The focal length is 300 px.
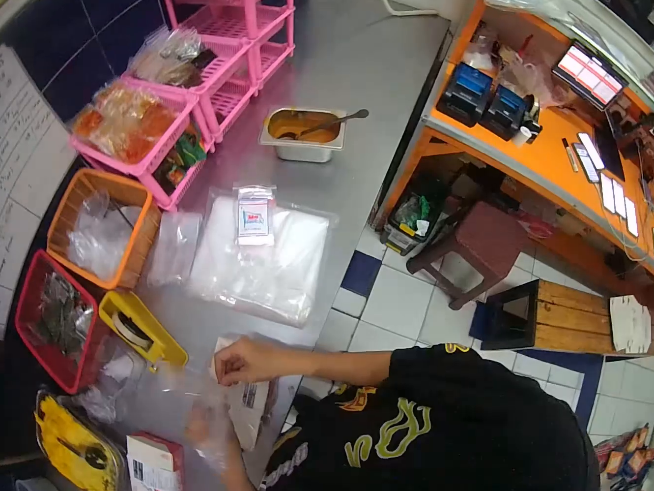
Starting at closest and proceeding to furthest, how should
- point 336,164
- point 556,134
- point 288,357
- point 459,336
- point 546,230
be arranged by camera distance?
point 288,357
point 336,164
point 556,134
point 546,230
point 459,336

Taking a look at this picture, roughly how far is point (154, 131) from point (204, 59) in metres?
0.242

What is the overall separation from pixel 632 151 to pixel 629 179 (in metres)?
0.255

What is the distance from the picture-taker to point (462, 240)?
105.2cm

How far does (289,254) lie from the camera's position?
23.00 inches

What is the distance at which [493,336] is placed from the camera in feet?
4.257

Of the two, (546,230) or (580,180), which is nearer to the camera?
(580,180)

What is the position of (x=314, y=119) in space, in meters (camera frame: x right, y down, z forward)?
(-0.034, -0.278, 0.631)

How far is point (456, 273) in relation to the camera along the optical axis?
146.0 cm

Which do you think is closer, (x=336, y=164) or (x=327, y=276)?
(x=327, y=276)

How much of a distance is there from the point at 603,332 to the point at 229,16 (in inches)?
76.22

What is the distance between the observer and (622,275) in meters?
1.121

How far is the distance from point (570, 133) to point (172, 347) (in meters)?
1.391

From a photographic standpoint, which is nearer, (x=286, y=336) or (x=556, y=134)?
(x=286, y=336)

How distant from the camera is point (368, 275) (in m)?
1.454

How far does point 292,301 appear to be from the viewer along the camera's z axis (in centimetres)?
55.9

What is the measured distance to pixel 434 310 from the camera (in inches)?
56.58

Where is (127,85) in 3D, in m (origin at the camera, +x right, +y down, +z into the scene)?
(-0.488, -0.366, 0.524)

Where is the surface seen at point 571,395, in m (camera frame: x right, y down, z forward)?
(1.447, 0.944, 1.223)

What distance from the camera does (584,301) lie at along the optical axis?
38.43 inches

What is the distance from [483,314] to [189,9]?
7.287 ft

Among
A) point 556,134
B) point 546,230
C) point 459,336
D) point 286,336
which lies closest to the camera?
point 286,336

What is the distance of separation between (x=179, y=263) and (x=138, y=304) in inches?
5.08
